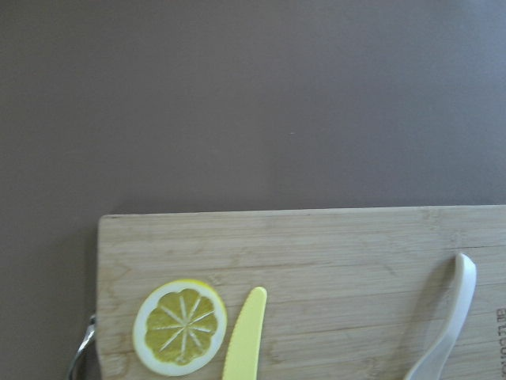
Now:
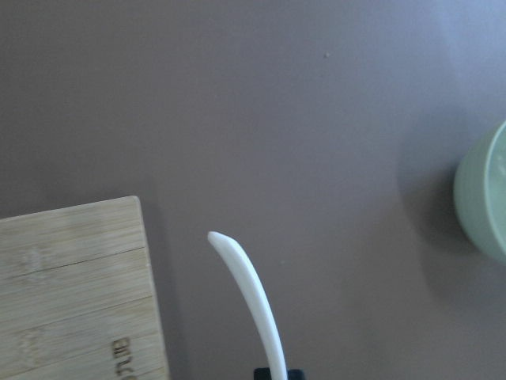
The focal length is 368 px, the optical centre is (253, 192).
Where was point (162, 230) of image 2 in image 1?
out of view
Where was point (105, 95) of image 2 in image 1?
[491, 125]
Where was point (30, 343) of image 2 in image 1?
[452, 297]
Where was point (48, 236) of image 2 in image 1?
[467, 223]
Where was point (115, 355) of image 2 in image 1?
[497, 320]
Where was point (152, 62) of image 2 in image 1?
out of view
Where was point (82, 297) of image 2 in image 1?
[483, 272]
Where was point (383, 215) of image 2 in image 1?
out of view
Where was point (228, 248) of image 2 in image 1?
out of view
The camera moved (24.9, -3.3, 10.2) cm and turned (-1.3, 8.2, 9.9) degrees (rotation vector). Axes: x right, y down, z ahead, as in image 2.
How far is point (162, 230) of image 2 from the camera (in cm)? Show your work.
In image 1: out of view, so can't triangulate
Depth: about 25.1 cm
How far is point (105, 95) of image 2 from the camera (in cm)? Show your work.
In image 1: (491, 125)
Lens distortion: small
Corrected for the turn = (491, 125) rotated by (1.3, -8.2, -9.9) degrees = (409, 89)
Disparity in x = 409 - 105 = 304 px
Pixels from centre = 409 - 253 = 156 px
Depth = (focal length * move right - pixels from centre * move ahead) / disparity = (368 * 24.9 - 156 * 10.2) / 304 = (9163.2 - 1591.2) / 304 = 7572 / 304 = 24.9 cm
